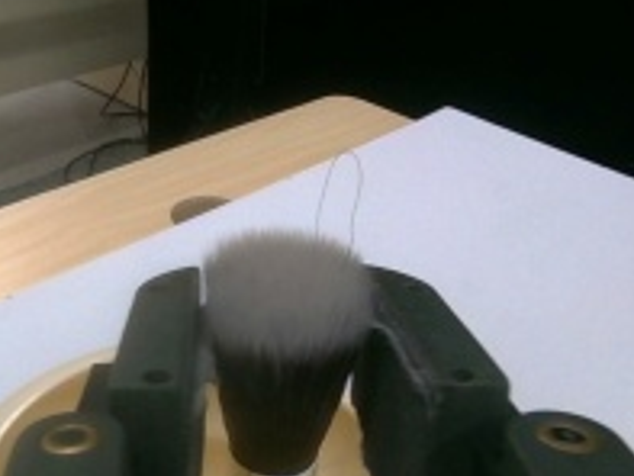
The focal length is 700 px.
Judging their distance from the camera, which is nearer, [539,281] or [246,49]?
[539,281]

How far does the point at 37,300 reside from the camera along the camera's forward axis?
0.302 metres

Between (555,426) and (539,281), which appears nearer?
(555,426)

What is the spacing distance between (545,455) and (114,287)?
0.908ft

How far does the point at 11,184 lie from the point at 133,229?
1342 millimetres

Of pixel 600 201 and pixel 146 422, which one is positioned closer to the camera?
pixel 146 422

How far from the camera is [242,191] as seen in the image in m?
0.461

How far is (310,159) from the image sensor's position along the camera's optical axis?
516 millimetres

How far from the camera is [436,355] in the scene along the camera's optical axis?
8.4cm

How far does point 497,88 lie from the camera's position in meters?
1.146

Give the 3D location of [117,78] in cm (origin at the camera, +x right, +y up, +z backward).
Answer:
(-57.4, 45.7, -197.1)

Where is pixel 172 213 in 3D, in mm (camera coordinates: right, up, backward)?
(-90, 15, -424)

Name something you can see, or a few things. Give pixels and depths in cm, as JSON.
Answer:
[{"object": "makeup brush", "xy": [281, 365], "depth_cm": 8.9}]

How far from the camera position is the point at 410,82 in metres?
1.252

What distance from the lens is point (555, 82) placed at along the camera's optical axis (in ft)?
3.544

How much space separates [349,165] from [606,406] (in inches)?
8.85

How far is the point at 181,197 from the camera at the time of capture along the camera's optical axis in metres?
0.441

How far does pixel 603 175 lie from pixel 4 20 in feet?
4.213
